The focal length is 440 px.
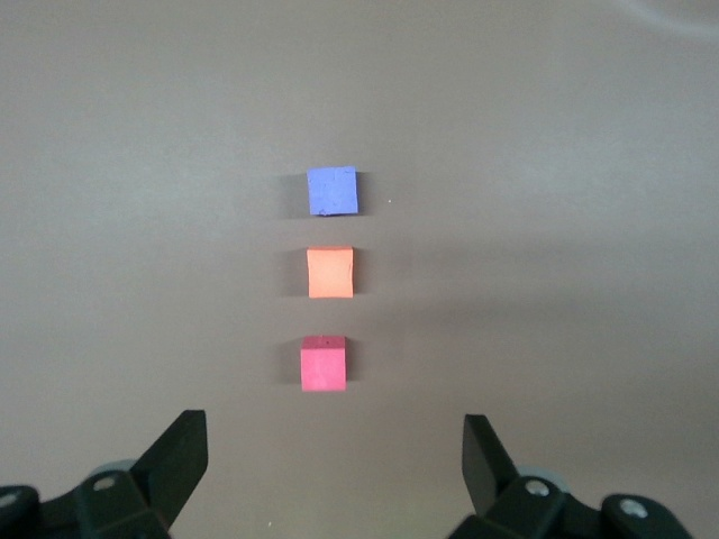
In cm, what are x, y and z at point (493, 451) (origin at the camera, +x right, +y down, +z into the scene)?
(3.7, 5.0, 12.2)

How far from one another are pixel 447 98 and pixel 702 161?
393 mm

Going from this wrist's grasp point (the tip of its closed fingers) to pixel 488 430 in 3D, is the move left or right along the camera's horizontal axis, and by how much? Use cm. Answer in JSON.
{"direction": "right", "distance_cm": 4.9}

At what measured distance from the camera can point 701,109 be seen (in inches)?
24.64

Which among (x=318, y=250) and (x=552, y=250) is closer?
(x=318, y=250)

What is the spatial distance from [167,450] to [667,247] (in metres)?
0.745

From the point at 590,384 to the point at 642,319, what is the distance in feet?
0.419

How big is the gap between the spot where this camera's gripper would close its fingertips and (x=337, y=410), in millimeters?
516

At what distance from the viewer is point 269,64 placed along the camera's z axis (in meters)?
0.585

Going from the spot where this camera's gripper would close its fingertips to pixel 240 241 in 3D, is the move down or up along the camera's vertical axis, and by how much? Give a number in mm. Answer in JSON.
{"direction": "up", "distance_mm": 108}

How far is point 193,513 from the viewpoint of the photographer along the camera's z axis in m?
0.671

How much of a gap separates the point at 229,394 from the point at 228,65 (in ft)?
1.527

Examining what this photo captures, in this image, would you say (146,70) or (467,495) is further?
(467,495)

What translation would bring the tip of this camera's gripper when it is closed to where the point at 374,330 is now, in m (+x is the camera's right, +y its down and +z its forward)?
(0.028, 0.021, 0.481)

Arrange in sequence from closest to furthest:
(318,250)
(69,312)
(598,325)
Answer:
(318,250) < (69,312) < (598,325)

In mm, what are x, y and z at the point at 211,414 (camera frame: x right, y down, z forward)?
(-227, 211, 650)

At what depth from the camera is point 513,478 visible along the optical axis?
0.374 ft

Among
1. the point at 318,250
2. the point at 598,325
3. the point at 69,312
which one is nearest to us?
the point at 318,250

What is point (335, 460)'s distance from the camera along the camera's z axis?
0.670 meters

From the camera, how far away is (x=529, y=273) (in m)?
0.646

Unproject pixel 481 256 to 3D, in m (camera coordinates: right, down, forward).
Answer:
(0.173, -0.026, 0.639)

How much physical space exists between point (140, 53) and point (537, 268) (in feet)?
2.062

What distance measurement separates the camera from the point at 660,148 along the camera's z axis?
63.1 centimetres

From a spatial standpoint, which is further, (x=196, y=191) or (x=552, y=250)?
(x=552, y=250)

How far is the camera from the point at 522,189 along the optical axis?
0.628 meters

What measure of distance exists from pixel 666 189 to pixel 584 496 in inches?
19.72

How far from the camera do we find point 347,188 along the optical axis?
0.558 meters
